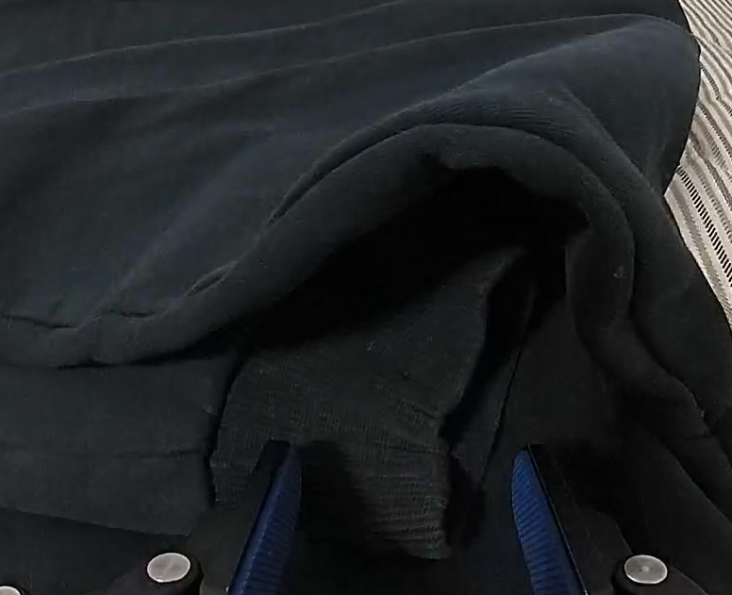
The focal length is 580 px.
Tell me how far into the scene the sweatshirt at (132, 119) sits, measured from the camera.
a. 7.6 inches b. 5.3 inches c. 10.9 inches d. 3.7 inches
a
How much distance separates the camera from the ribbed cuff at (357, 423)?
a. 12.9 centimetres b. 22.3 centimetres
a
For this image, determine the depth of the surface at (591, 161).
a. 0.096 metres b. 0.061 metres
a
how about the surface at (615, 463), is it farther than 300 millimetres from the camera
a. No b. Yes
a
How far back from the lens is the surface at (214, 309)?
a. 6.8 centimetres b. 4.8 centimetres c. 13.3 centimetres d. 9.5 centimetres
c
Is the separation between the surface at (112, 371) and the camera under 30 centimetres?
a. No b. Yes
b
